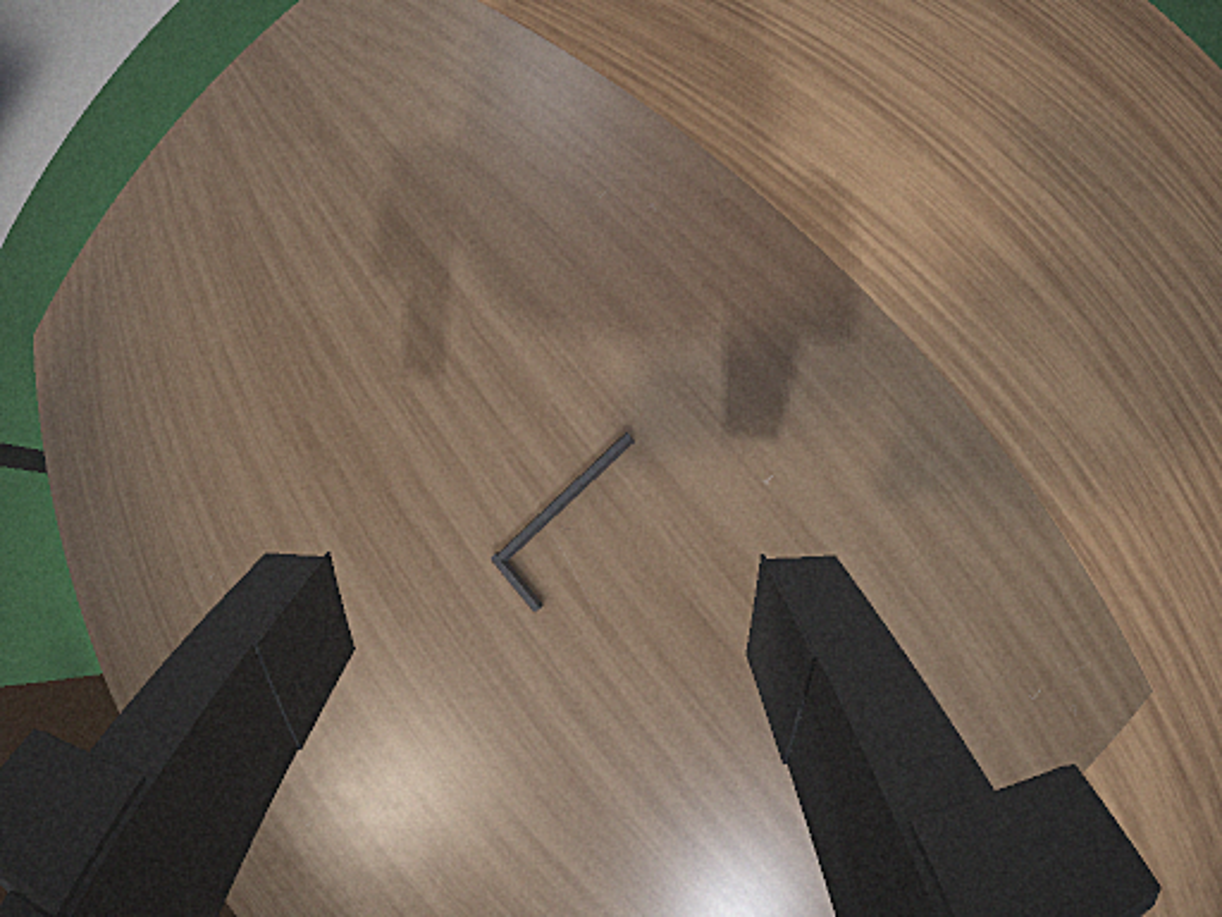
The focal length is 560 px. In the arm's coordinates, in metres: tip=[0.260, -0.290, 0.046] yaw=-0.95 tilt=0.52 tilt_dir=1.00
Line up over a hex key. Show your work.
Hex key: pixel (550, 514)
Where the gripper would land: (606, 584)
Gap right in the image ~ -0.014 m
Gap up in the image ~ 0.018 m
Image right, in the arm's axes = (cos(yaw), sin(yaw)) = (cos(-0.95), sin(-0.95)) = (0.582, -0.813)
Image up, in the arm's axes = (-sin(yaw), cos(yaw)) = (0.813, 0.582)
Move = gap right * image right + gap up * image up = -0.014 * (0.582, -0.813) + 0.018 * (0.813, 0.582) = (0.006, 0.022) m
Goal = tip + move = (0.260, -0.290) + (0.006, 0.022) = (0.266, -0.268) m
Distance to move = sqrt(0.006**2 + 0.022**2) = 0.023 m
Lined up before moving (within 0.02 m)? 0.023 >= 0.02, so no
